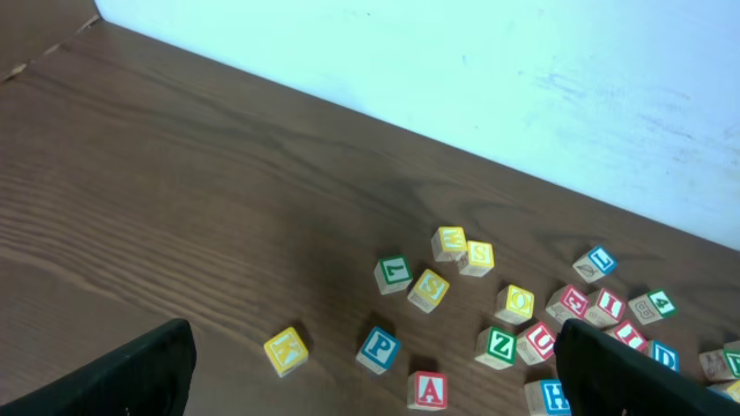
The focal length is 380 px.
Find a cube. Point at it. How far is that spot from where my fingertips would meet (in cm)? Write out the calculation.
Where the fingertips would meet: at (369, 341), depth ≈ 9.5 cm
Cube: at (594, 265), depth ≈ 44.9 cm
Ahead = object depth − fingertip depth = 44.9 − 9.5 = 35.4 cm
Right of the fingertips ≈ 26.8 cm
Down from the fingertips ≈ 3.5 cm
Total distance = √(ahead² + right² + down²) = √(35.4² + 26.8² + 3.5²) = 44.5 cm
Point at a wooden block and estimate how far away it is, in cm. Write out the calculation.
Position in the image: (428, 383)
Opposite edges: (408, 389), (446, 392)
Span in the image = √((446 − 408)² + (392 − 389)²) = 38 px
Real span ≈ 3.5 cm
Depth = focal length × real span / span in the image = 380 × 3.5 / 38 = 35.0 cm
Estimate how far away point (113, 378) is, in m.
0.07
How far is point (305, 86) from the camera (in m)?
0.55
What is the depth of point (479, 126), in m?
0.51
